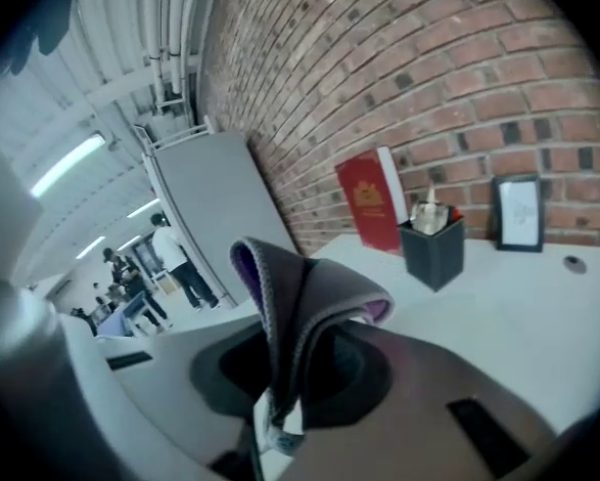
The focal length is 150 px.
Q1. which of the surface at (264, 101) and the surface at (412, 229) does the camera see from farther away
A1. the surface at (264, 101)

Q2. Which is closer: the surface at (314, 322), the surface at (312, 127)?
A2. The surface at (314, 322) is in front.

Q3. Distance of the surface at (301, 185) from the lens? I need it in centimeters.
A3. Around 72.8 cm.

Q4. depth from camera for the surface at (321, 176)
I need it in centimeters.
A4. It's about 59.5 cm away.

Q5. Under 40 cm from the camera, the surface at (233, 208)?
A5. No.

